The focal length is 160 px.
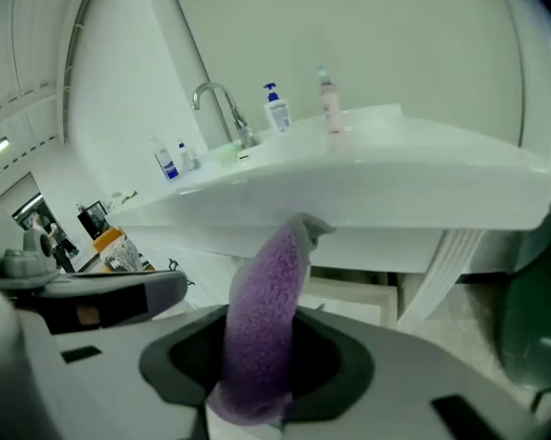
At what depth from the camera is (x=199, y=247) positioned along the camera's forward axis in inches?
11.64

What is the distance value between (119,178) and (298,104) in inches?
72.51

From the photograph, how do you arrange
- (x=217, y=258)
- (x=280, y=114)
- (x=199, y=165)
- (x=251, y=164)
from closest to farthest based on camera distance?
1. (x=217, y=258)
2. (x=280, y=114)
3. (x=251, y=164)
4. (x=199, y=165)

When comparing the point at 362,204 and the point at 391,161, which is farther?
the point at 362,204

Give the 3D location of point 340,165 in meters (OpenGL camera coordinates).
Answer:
(0.039, 0.032, -0.090)

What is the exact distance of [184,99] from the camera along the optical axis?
1.840ft

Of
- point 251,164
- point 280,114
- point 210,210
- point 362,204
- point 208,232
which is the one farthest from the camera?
point 251,164

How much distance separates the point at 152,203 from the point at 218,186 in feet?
0.486

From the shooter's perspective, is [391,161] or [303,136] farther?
[303,136]

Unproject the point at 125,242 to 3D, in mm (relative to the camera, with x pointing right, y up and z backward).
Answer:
(-940, -137, -751)

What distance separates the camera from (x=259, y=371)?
6.6cm

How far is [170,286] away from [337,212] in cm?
13.6

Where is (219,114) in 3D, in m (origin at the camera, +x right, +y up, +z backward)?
(-0.287, 0.571, -0.732)

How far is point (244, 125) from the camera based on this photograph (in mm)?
489

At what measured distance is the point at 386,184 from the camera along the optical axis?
85 millimetres

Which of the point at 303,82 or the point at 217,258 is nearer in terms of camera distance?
the point at 217,258

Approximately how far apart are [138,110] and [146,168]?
1.420 ft

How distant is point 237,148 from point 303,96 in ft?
1.250

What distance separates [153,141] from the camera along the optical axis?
1.740 feet

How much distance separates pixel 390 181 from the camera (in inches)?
3.26

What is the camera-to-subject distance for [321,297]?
290 millimetres

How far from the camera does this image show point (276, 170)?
0.358 feet

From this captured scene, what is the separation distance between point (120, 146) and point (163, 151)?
92.6 cm
